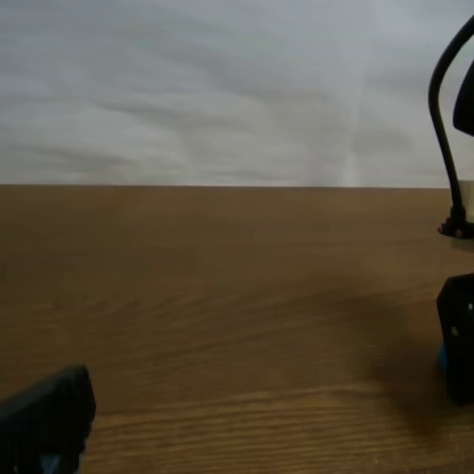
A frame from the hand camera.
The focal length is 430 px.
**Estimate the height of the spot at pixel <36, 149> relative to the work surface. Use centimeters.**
It's 5 centimetres up.

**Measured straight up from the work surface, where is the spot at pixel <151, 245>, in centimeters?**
Its height is 0 centimetres.

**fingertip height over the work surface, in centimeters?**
The tips are 18 centimetres up.

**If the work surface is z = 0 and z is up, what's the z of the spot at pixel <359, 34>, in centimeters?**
It's 22 centimetres up.

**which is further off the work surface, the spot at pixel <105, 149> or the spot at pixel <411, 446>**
The spot at pixel <105, 149> is higher.

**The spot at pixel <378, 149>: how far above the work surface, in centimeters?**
Its height is 7 centimetres.

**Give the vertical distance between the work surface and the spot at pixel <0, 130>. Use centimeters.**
Its height is 7 centimetres.

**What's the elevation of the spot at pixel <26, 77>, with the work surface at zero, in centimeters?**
Its height is 14 centimetres.

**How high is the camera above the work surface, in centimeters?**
The camera is at 25 centimetres.

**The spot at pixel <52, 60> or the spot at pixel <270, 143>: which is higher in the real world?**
The spot at pixel <52, 60> is higher.

